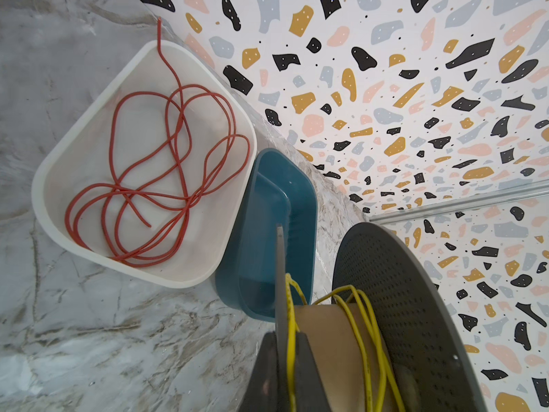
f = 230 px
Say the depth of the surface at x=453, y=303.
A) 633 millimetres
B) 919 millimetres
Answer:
A)
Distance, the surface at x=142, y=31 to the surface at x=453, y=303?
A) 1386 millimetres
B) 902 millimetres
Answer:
B)
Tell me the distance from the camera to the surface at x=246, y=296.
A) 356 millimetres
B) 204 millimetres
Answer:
A)
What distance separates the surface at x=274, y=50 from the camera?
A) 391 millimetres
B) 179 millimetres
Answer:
A)
